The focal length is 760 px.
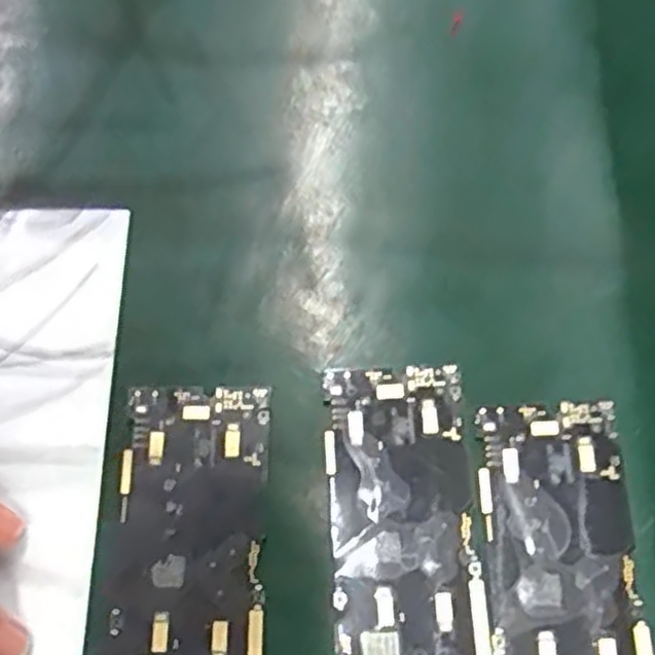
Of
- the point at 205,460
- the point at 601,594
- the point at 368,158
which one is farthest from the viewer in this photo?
the point at 368,158

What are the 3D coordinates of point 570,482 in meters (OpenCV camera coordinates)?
(0.076, 0.049, 0.230)

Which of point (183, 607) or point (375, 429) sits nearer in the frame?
point (183, 607)

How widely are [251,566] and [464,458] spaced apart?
0.244ft

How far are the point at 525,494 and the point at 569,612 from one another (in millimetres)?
38

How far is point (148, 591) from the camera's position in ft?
0.72

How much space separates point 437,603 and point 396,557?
0.02 meters

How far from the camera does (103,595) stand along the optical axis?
22.1cm

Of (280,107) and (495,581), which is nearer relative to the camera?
(495,581)

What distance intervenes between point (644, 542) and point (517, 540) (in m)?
0.04

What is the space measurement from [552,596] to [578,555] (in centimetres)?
1.5

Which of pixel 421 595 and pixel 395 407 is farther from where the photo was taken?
pixel 395 407

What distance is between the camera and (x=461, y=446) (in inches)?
9.40

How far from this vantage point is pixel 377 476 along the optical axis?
0.23m

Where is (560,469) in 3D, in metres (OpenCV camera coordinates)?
(0.074, 0.045, 0.232)

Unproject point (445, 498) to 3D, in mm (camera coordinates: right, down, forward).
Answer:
(37, 53, 231)

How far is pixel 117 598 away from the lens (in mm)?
220

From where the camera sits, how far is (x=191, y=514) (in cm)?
23.0

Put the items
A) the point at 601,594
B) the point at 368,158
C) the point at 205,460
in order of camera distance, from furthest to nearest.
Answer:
the point at 368,158, the point at 205,460, the point at 601,594

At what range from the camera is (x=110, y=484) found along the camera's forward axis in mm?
237

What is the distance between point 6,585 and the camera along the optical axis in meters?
0.23

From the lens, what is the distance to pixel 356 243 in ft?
1.36

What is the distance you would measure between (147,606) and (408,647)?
0.256ft
